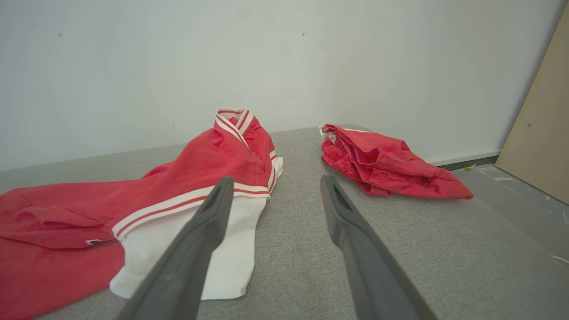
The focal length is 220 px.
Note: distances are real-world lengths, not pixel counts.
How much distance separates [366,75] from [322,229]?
0.579 metres

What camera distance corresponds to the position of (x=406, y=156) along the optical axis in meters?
0.338

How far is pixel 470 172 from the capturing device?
2.829ft

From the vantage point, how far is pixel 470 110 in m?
0.783

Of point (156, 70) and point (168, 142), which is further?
point (168, 142)

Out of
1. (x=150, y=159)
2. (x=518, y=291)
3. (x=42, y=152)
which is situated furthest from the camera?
(x=42, y=152)

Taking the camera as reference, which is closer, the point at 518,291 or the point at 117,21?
the point at 518,291

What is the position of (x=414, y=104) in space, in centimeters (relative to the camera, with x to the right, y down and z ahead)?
(44.1, -24.3, 72.4)

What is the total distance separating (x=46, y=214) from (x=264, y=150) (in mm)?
239

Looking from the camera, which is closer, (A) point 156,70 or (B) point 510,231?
(B) point 510,231

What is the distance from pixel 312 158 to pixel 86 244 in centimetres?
30.8

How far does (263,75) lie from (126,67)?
1.116 ft

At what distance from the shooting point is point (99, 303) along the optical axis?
180mm

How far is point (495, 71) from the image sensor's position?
724 mm

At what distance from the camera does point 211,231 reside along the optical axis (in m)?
0.080

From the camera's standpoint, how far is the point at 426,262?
20.8 cm

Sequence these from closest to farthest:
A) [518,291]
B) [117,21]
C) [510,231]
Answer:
1. [518,291]
2. [510,231]
3. [117,21]

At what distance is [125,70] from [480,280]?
0.751m

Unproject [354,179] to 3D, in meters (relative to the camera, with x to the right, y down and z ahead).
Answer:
(0.095, 0.005, 0.292)

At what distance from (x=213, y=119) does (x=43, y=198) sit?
0.412 metres

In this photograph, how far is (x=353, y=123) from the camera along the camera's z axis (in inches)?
28.03

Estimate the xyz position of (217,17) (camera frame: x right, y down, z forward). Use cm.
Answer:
(-16.0, -38.1, 50.7)

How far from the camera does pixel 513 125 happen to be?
0.839 metres
